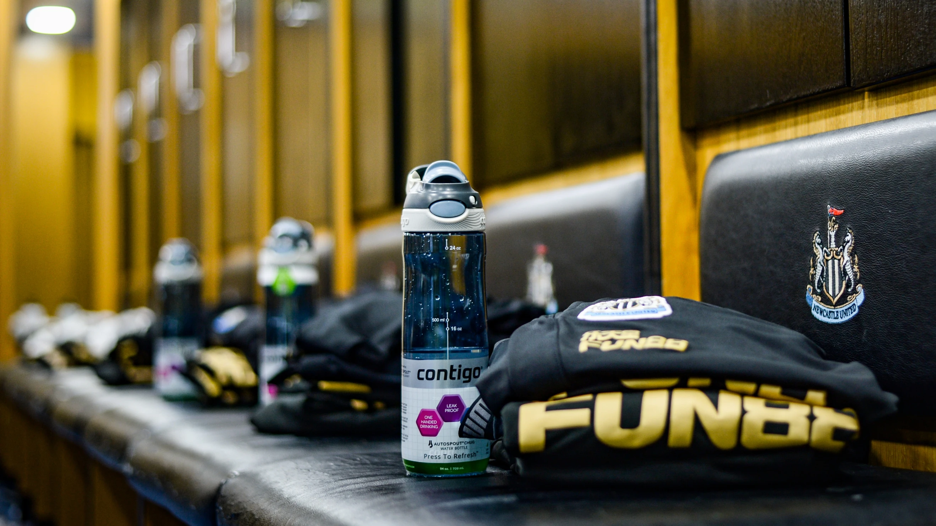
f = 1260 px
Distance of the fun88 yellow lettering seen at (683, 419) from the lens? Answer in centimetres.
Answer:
97.9 centimetres
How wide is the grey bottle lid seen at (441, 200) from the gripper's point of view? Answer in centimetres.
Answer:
7.1 centimetres
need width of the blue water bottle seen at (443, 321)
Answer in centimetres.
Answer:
7.1 centimetres
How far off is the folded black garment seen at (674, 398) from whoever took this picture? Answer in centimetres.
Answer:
98.8 centimetres
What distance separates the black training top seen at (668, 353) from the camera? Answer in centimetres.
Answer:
100.1 centimetres
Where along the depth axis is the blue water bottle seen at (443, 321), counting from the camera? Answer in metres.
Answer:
1.100 metres
